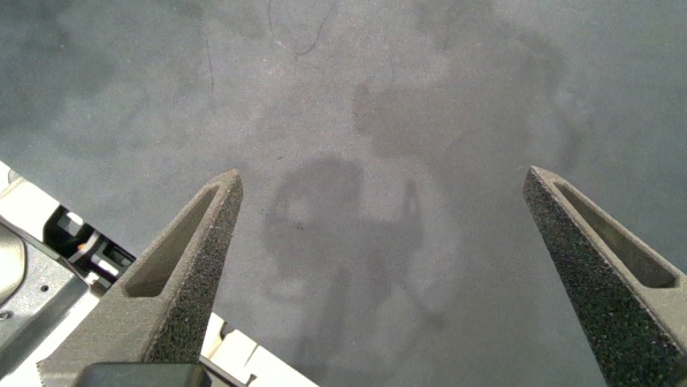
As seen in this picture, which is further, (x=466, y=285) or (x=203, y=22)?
(x=466, y=285)

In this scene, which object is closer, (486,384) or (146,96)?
(146,96)

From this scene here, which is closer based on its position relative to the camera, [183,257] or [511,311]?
[183,257]

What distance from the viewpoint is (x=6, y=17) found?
0.292m

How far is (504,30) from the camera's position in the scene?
0.972 feet

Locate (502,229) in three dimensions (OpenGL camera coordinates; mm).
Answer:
(136, -31, -314)

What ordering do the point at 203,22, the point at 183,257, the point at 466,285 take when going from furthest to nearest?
the point at 466,285 > the point at 203,22 > the point at 183,257

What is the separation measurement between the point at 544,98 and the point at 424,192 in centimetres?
12.6

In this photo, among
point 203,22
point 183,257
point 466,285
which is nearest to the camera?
point 183,257

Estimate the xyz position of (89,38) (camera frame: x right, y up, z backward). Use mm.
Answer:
(-197, 120, -294)

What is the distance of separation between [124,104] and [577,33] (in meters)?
0.367

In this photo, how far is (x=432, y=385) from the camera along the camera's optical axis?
12.96 inches

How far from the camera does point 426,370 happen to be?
32.7cm

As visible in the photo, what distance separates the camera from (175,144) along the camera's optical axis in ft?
0.994

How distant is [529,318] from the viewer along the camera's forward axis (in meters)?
0.323

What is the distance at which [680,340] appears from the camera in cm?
6.5

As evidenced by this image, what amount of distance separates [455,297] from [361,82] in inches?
7.80

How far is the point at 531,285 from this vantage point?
0.320 metres

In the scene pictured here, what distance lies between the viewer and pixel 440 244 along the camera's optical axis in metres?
0.315

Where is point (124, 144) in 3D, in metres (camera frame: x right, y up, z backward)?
(-0.175, 0.039, -0.303)

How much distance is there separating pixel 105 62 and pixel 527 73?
336mm

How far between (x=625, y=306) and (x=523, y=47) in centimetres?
27.6

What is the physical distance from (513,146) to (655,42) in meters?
0.142
